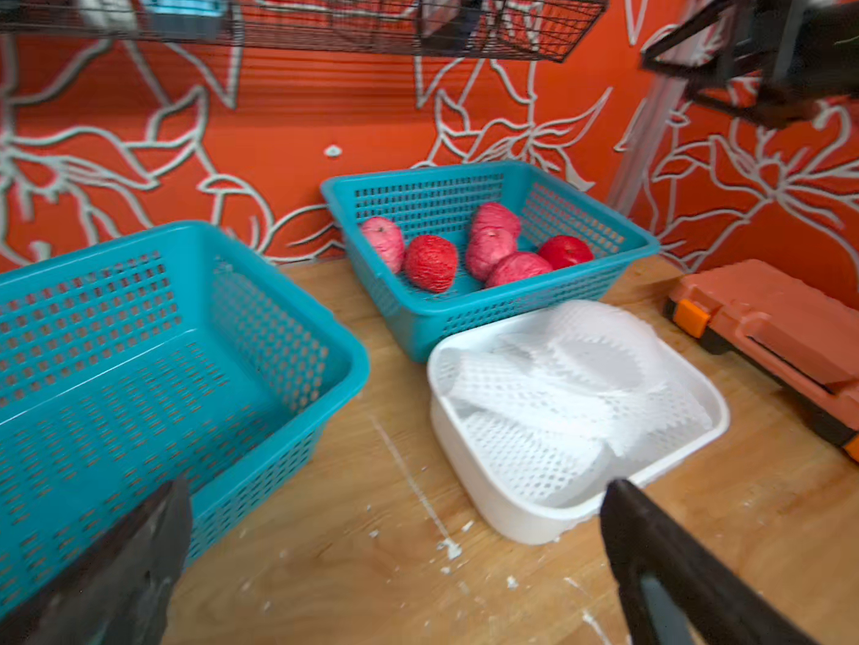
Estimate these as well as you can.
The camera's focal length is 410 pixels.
which way to nudge the arm for the white tray near column 523, row 521, left or right right
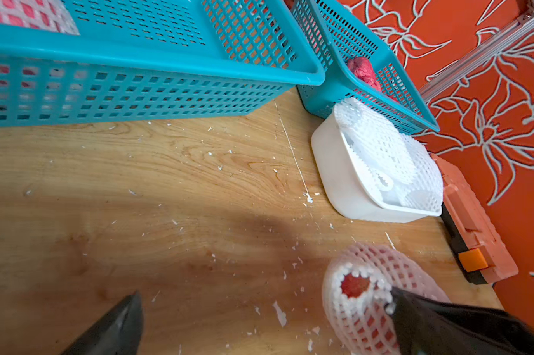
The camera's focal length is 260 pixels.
which way to nudge the arm for the blue basket near column 189, row 43, left or right left
